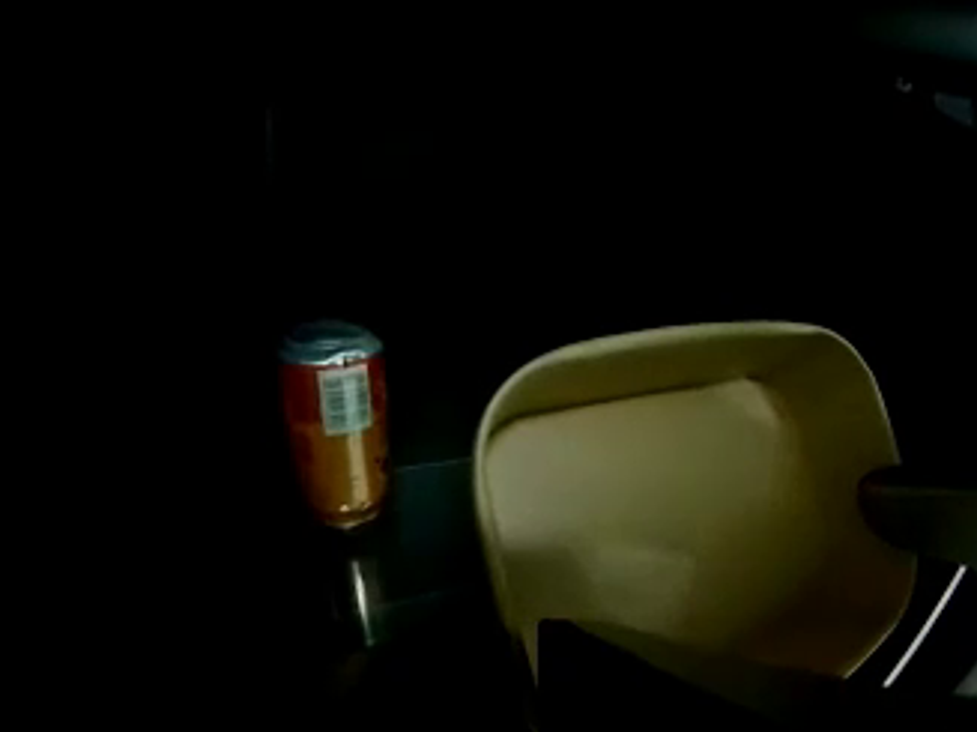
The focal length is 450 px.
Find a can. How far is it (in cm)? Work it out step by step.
Position in the image: (330, 368)
Opposite edges: (289, 426), (384, 422)
Size in pixels = √((384 - 289)² + (426 - 422)²) = 95 px
True size ≈ 5.2 cm
Depth = focal length · true size / size in pixels = 450 · 5.2 / 95 = 24.6 cm
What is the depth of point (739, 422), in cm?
18.7
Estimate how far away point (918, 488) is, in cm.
12.3
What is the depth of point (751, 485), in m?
0.18
